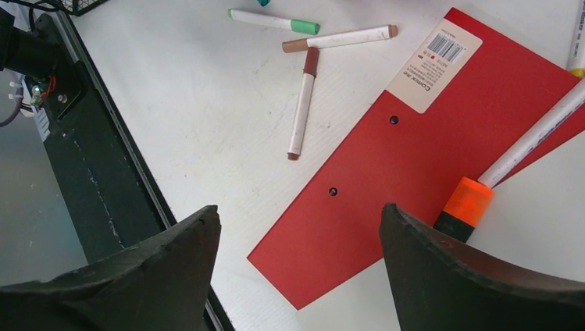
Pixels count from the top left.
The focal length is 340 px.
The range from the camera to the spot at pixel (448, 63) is 29.1 cm.
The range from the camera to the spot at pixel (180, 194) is 41.4 cm.
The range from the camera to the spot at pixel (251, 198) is 37.3 cm.
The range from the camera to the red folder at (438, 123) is 28.8 cm.
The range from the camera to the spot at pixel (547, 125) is 25.1 cm.
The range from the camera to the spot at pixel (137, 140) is 45.9 cm.
